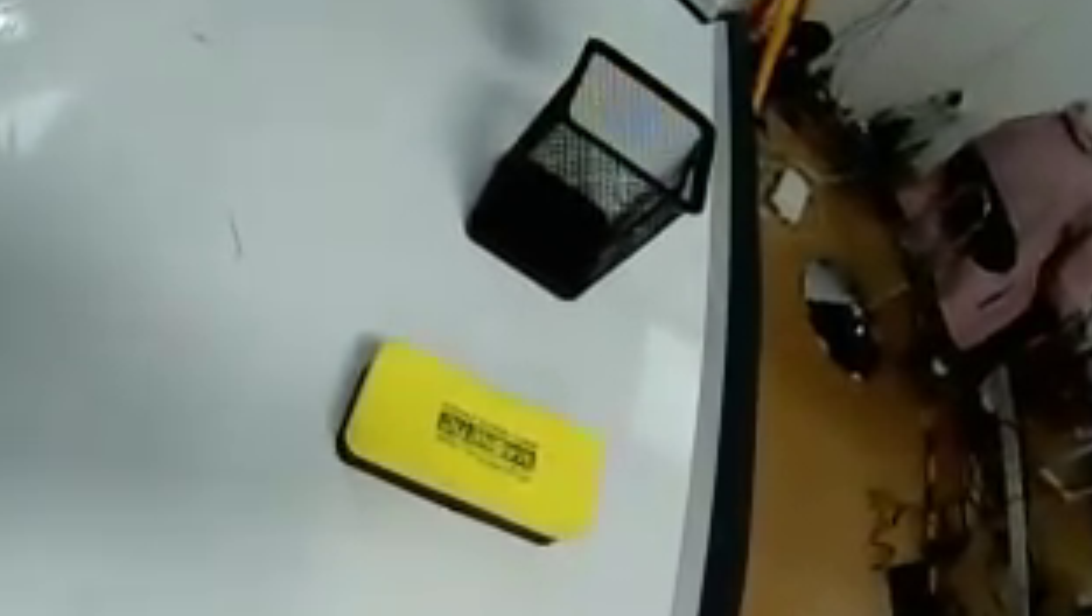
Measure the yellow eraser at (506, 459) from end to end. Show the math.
Real size ≈ 11.1 cm
Opposite edges: (358, 395), (596, 499)
Size in the image = √((596 − 358)² + (499 − 395)²) = 260 px
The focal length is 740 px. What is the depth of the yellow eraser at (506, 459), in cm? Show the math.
Depth = focal length × real size / size in the image = 740 × 11.1 / 260 = 31.6 cm
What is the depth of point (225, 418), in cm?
28.3
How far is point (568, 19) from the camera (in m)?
0.50
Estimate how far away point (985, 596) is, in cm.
179.8
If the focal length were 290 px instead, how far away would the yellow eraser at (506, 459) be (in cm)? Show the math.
Depth = focal length × real size / size in the image = 290 × 11.1 / 260 = 12.4 cm
